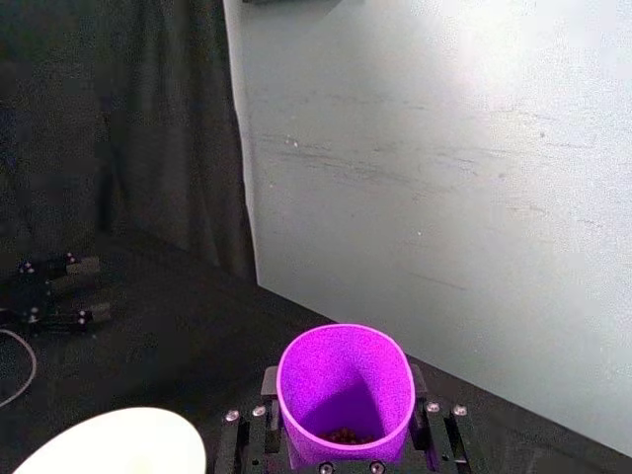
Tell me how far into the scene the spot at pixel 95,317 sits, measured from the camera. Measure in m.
0.417 m
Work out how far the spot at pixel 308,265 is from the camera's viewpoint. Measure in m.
1.000 m
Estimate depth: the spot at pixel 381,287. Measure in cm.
87.3 cm
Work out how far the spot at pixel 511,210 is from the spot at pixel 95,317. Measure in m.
0.628 m
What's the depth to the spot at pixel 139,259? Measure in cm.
75.2 cm
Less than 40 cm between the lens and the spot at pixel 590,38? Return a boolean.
False
